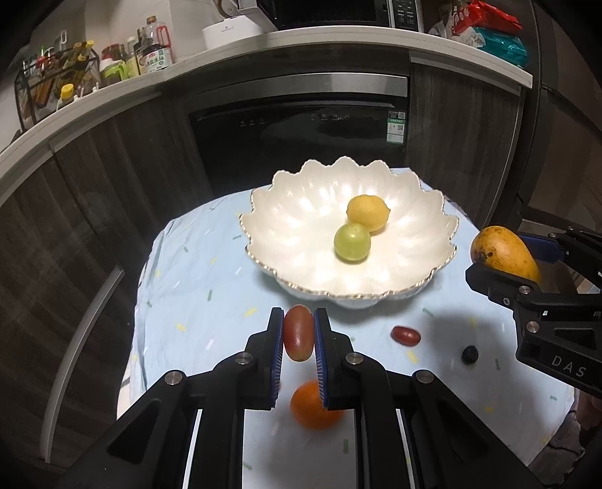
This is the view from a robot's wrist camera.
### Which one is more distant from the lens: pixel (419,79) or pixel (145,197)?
Pixel (145,197).

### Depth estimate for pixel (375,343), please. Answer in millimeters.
About 223 millimeters.

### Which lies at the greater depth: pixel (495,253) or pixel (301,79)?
Pixel (301,79).

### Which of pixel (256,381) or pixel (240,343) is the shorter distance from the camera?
Pixel (256,381).

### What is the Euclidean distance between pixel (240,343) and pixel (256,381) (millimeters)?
About 186 millimeters.

